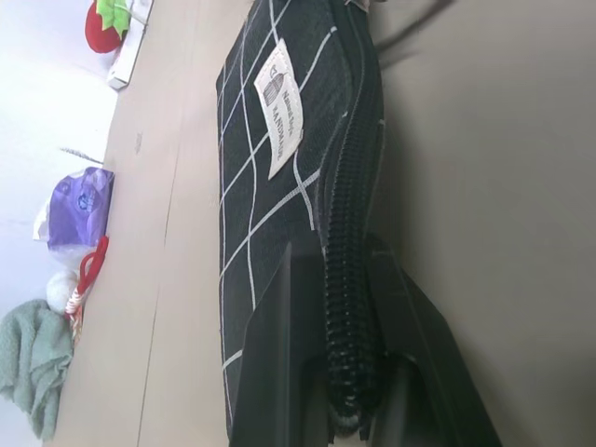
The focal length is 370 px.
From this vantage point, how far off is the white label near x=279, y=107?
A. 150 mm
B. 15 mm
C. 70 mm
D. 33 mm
A. 150 mm
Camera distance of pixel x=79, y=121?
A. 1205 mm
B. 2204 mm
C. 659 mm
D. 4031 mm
C. 659 mm
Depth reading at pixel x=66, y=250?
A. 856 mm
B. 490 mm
B. 490 mm
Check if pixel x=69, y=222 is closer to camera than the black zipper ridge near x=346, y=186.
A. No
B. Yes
A. No
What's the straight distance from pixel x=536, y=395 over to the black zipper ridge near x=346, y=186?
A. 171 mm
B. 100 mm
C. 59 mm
C. 59 mm
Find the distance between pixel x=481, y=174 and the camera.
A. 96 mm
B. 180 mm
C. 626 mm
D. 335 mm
A. 96 mm
